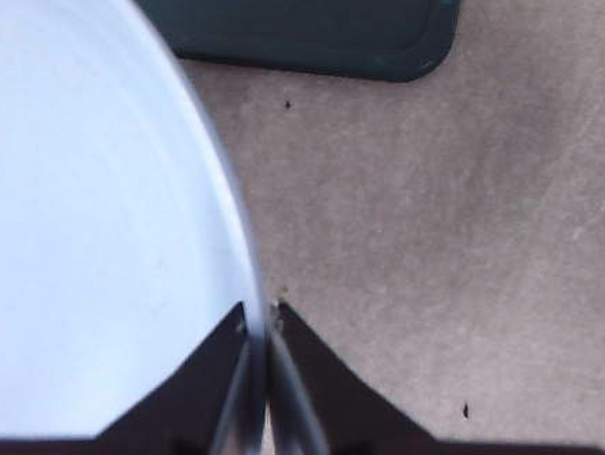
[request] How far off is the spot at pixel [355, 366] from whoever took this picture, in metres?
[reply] 0.296 metres
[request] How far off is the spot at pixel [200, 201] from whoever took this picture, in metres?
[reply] 0.145 metres
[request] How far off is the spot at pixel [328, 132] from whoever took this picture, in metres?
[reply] 0.314 metres
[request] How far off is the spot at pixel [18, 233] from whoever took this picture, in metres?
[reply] 0.175 metres
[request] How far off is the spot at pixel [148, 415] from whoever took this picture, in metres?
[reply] 0.085 metres
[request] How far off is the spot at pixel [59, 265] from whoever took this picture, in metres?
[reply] 0.173 metres
